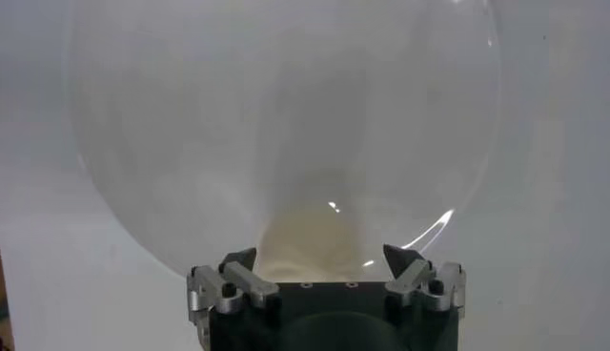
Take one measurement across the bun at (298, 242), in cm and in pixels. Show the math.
Actual span ~ 8.6 cm
Endpoints: (258, 242), (359, 242)
Apparent span = 359 - 258 = 101 px
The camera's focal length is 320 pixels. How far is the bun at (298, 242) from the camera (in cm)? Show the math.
Depth = focal length * actual span / apparent span = 320 * 8.6 / 101 = 27.2 cm
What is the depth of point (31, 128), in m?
0.225
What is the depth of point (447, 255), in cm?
28.5
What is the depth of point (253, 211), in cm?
25.4
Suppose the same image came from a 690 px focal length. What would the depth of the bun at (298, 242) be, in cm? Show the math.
Depth = focal length * actual span / apparent span = 690 * 8.6 / 101 = 58.8 cm
